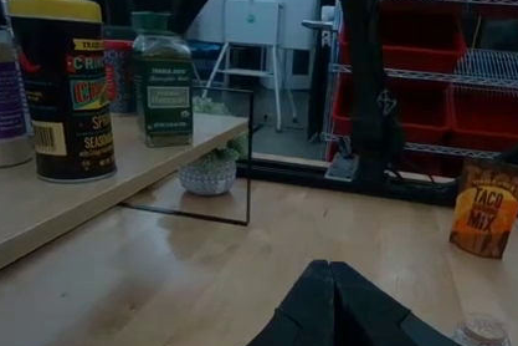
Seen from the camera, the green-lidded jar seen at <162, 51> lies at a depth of 32 cm.
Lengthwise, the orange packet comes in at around 12 cm.
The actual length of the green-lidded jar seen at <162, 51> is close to 11 cm.
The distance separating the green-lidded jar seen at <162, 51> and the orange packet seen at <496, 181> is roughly 40 cm.
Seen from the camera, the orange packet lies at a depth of 49 cm.
